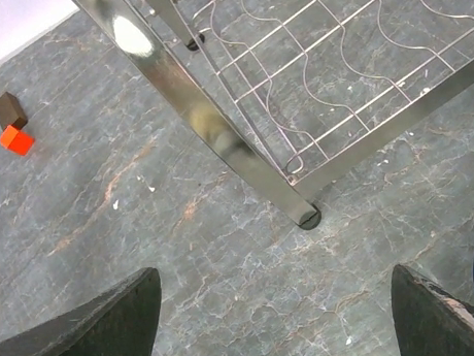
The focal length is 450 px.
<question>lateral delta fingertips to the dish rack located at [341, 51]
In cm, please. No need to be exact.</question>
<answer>6 to the right</answer>
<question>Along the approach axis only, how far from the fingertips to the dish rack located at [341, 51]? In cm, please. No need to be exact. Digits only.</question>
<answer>32</answer>
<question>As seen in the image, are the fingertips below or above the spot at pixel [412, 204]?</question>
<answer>below</answer>
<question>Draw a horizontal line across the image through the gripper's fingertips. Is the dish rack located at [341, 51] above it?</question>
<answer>yes</answer>
